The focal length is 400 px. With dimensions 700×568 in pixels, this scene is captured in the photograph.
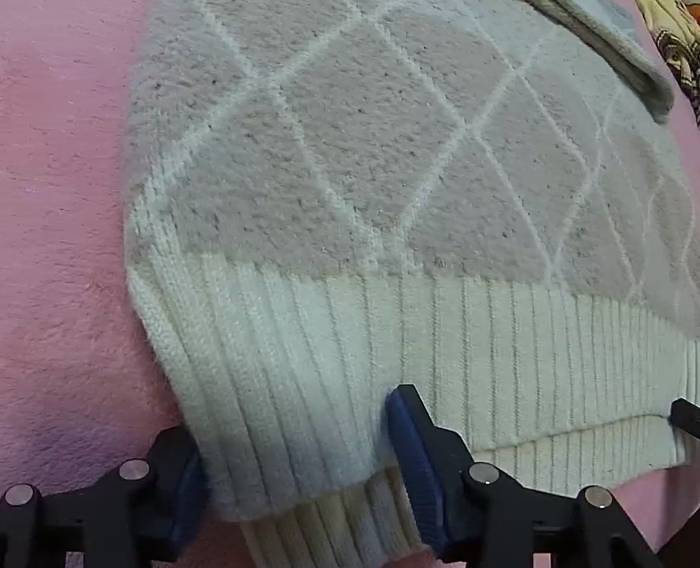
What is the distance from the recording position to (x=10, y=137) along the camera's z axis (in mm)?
80

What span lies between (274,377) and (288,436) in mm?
14

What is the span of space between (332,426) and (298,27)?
12.9cm

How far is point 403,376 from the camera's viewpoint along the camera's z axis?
0.11 meters

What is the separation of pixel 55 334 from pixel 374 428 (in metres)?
0.09

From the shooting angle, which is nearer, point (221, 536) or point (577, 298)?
point (221, 536)

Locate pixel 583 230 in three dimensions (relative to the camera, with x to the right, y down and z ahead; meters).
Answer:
(0.112, -0.026, 0.168)

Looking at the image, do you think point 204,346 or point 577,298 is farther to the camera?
point 577,298

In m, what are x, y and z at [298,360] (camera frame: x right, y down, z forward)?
(-0.012, 0.018, 0.095)

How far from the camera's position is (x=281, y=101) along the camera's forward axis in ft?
0.36

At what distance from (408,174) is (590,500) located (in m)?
0.10

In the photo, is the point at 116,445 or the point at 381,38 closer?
the point at 116,445

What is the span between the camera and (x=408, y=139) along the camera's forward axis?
0.13 meters

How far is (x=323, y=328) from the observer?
10.1 centimetres

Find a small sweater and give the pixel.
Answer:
(372, 165)

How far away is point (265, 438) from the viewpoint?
0.09m

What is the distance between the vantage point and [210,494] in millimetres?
79

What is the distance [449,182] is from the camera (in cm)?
13.1
